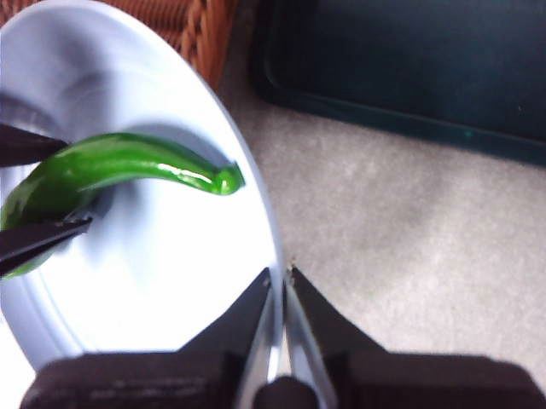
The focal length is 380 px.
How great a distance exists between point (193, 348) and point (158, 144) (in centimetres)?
9.1

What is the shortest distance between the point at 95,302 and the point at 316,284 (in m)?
0.122

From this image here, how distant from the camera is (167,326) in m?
0.183

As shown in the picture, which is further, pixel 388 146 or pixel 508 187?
pixel 388 146

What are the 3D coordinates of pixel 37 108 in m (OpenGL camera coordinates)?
(-0.113, 0.044, -0.179)

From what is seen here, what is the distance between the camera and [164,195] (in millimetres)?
172

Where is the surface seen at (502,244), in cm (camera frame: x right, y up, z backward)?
(10.8, -2.0, -18.8)

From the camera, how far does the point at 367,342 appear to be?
3.28 inches

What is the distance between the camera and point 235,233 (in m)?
0.152

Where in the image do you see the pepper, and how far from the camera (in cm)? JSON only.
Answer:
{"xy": [112, 166], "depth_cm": 15.5}

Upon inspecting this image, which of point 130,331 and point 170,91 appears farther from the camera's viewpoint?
point 130,331

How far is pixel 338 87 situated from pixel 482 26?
0.238ft

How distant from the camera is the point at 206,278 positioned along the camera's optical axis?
0.167m

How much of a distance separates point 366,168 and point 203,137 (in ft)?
0.334

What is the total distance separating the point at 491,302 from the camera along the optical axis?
0.192m

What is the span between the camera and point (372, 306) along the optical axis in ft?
0.716

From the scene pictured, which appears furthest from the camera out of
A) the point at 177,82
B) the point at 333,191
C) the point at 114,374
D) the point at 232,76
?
the point at 232,76

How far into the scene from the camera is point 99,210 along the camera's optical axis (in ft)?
0.636
